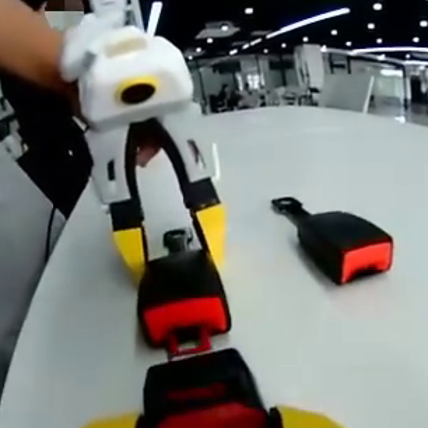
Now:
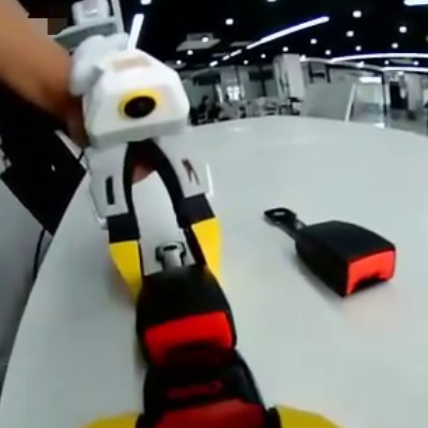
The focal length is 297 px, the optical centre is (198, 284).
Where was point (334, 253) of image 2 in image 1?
[330, 242]
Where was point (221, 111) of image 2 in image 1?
[241, 99]
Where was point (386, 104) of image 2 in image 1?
[407, 98]
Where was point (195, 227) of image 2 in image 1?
[199, 214]
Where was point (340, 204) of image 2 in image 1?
[348, 196]
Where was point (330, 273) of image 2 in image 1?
[329, 263]
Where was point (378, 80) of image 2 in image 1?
[399, 73]
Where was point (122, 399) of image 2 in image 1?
[119, 377]
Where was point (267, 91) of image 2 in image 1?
[287, 81]
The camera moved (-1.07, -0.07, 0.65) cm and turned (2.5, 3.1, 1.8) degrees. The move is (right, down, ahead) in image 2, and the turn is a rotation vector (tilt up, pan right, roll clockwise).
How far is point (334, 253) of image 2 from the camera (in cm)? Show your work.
Same point in image 1: (330, 242)
Lens distortion: too large to triangulate
Depth by eye ~ 18.1 cm
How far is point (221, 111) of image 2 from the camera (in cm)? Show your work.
Same point in image 1: (241, 99)
Lens distortion: too large to triangulate
Depth by eye ~ 546.3 cm
